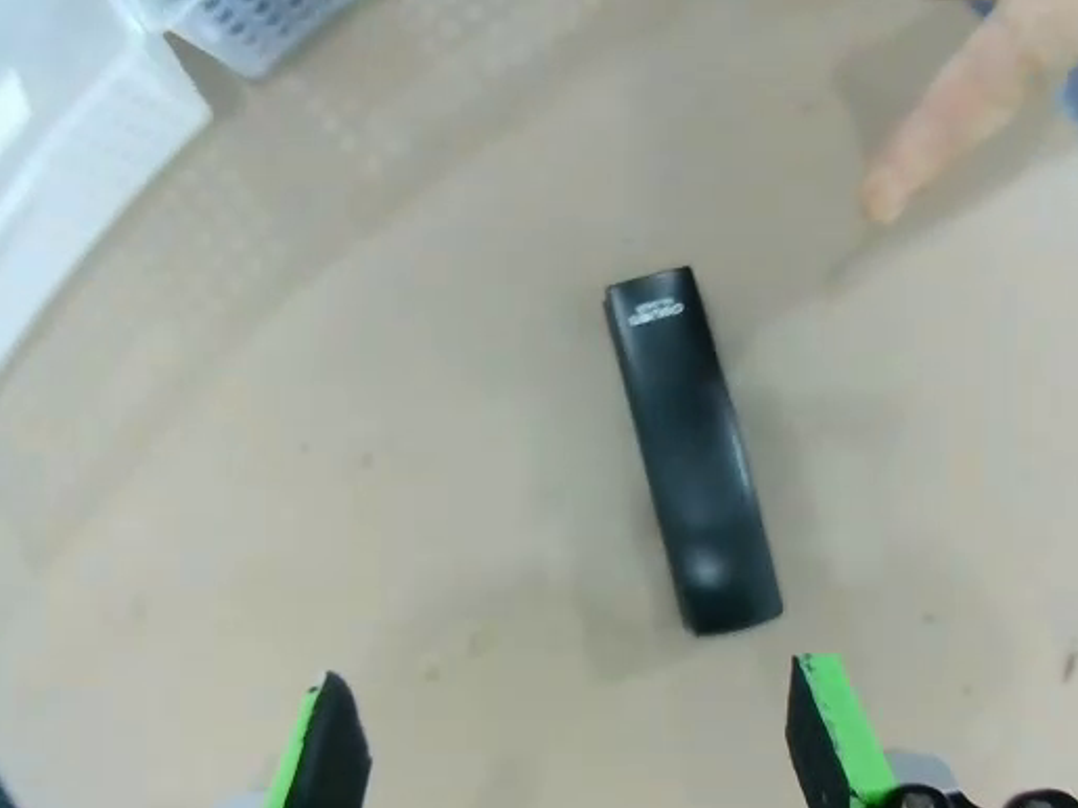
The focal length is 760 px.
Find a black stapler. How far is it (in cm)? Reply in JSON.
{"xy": [691, 451], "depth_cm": 21.4}
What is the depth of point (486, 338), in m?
0.262
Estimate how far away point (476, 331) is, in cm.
26.2
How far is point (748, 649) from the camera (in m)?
0.267
